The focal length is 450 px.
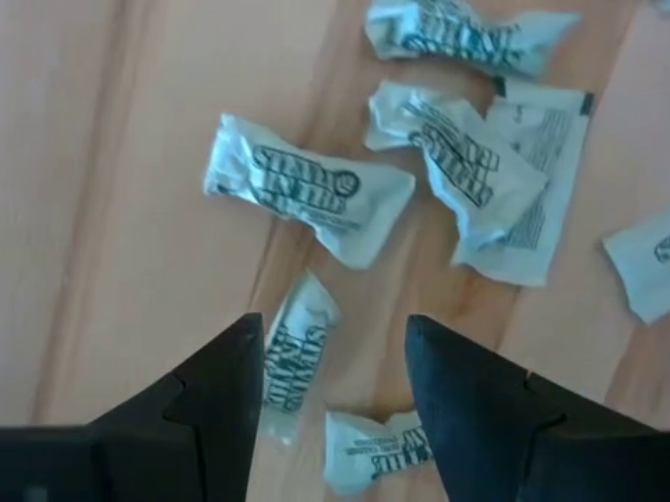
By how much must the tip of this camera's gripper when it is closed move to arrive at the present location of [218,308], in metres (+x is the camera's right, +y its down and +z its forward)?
(-0.036, -0.002, 0.027)

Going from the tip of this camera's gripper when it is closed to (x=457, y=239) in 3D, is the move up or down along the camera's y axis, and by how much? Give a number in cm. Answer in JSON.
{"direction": "up", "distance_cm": 2.4}

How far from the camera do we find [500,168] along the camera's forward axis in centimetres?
13.7

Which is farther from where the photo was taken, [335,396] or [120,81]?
[335,396]

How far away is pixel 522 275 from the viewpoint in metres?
0.148

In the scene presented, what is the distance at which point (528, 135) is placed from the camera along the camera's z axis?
0.455 ft

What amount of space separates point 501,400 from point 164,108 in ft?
0.362

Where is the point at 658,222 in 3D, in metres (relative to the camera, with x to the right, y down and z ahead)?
(0.104, -0.009, 0.155)

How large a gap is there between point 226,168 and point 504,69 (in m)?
0.081

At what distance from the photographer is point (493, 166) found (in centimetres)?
13.7

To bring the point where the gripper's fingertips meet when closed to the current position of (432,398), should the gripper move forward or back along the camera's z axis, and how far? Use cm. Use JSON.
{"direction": "back", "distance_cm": 1.8}

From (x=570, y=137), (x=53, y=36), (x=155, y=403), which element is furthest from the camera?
(x=570, y=137)

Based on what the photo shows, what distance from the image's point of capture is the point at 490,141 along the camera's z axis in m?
0.135

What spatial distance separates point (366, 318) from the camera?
0.145m

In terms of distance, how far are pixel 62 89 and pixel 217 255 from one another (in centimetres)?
6.3

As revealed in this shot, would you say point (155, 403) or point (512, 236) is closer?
point (155, 403)

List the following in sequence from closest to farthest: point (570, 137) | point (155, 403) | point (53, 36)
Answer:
point (155, 403), point (53, 36), point (570, 137)

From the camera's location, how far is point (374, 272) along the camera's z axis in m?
0.143

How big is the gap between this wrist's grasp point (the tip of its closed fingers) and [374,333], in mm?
40

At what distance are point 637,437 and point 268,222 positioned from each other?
104 mm

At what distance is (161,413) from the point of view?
2.31 inches

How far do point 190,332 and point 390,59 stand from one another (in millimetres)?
100

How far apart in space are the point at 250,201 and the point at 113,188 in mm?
40

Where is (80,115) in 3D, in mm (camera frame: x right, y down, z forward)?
(-71, -38, 120)

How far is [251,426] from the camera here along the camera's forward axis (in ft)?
0.290

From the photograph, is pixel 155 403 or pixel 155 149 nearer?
pixel 155 403

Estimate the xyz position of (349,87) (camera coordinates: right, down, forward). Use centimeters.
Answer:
(0.4, -4.7, 13.1)
